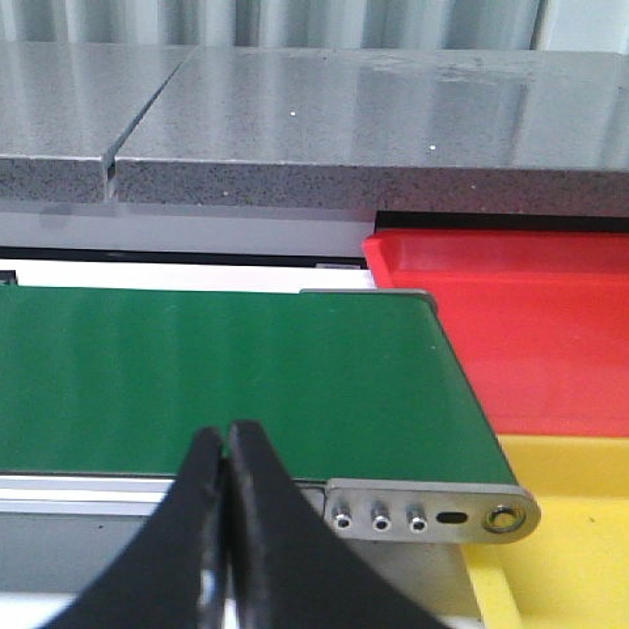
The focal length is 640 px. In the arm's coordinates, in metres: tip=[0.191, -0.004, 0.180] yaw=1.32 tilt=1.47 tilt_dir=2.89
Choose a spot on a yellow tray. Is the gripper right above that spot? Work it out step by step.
Yellow tray: pixel (578, 549)
Going straight down, the gripper lands: below the image
Gap right in the image ≈ 0.167 m
Gap up in the image ≈ 0.130 m
Image right, in the arm's axes = (cos(yaw), sin(yaw)) = (cos(1.32), sin(1.32)) = (0.248, 0.969)
Image up, in the arm's axes = (-sin(yaw), cos(yaw)) = (-0.969, 0.248)
Move = gap right × image right + gap up × image up = 0.167 × (0.248, 0.969) + 0.130 × (-0.969, 0.248) = (-0.085, 0.194) m
New position = tip + move = (0.191, -0.004) + (-0.085, 0.194) = (0.106, 0.190) m
Distance to move = √((-0.085)² + 0.194²) = 0.212 m
Lined up (within 0.02 m)? 0.212 ≥ 0.02, so no
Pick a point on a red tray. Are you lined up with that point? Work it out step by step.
Red tray: pixel (541, 328)
Going straight down, the gripper lands: below the image
Gap right in the image ≈ 0.232 m
Gap up in the image ≈ 0.326 m
Image right, in the arm's axes = (cos(yaw), sin(yaw)) = (cos(1.32), sin(1.32)) = (0.248, 0.969)
Image up, in the arm's axes = (-sin(yaw), cos(yaw)) = (-0.969, 0.248)
Move = gap right × image right + gap up × image up = 0.232 × (0.248, 0.969) + 0.326 × (-0.969, 0.248) = (-0.258, 0.306) m
New position = tip + move = (0.191, -0.004) + (-0.258, 0.306) = (-0.067, 0.302) m
Distance to move = √((-0.258)² + 0.306²) = 0.400 m
Lined up (within 0.02 m)? 0.400 ≥ 0.02, so no
